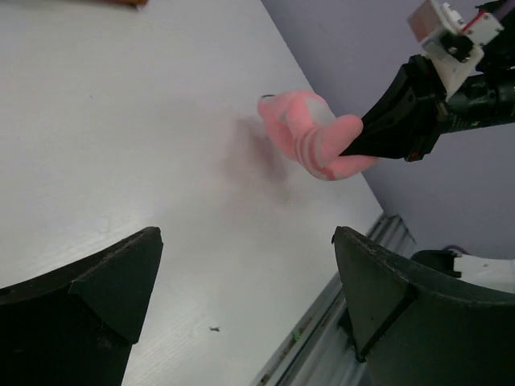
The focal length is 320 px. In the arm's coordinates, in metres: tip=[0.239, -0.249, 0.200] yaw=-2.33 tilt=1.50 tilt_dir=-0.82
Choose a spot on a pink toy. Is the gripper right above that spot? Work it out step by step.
Pink toy: pixel (306, 132)
Spot straight below the gripper: (108, 309)
Error right in the picture ~ 0.141 m
Error up in the picture ~ 0.206 m
Picture right, in the arm's axes = (cos(yaw), sin(yaw)) = (cos(-2.33), sin(-2.33)) = (-0.688, -0.725)
Picture up, in the arm's axes = (-sin(yaw), cos(yaw)) = (0.725, -0.688)
Move = error right * picture right + error up * picture up = 0.141 * (-0.688, -0.725) + 0.206 * (0.725, -0.688) = (0.052, -0.244) m
Goal = tip + move = (0.239, -0.249) + (0.052, -0.244) = (0.291, -0.493) m
Distance to move = sqrt(0.052**2 + (-0.244)**2) = 0.249 m
Lined up (within 0.02 m)? 0.249 >= 0.02, so no
